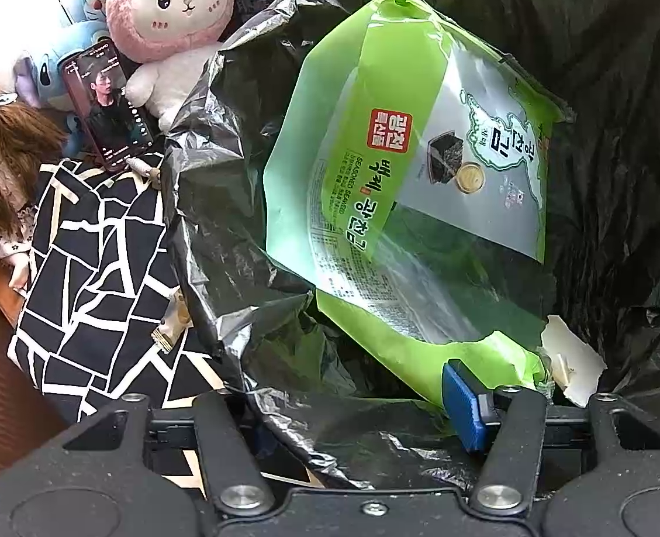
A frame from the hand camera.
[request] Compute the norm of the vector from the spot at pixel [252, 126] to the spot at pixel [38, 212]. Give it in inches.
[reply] 17.4 inches.
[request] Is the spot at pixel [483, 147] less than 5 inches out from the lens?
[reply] No.
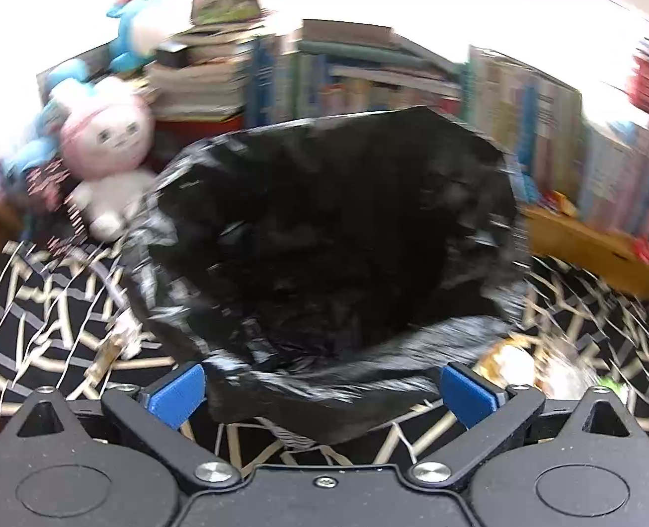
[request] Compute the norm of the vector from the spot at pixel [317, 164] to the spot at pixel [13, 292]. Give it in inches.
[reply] 20.5 inches.
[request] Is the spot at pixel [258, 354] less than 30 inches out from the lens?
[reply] Yes.
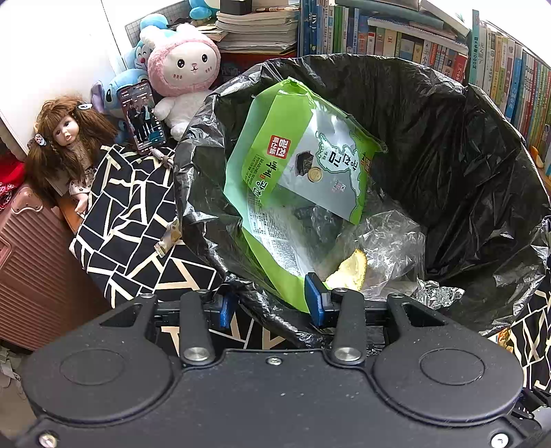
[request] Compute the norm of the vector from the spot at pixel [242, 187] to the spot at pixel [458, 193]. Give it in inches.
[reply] 8.5 inches.
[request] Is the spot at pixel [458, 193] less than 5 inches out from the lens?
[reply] No.
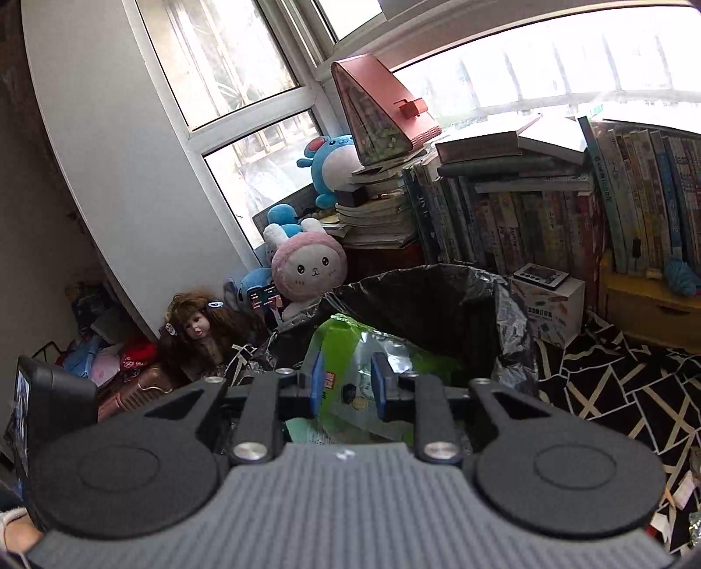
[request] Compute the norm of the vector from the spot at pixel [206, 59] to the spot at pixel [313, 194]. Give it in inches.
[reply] 21.6 inches.
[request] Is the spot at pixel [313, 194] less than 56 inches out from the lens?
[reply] Yes.
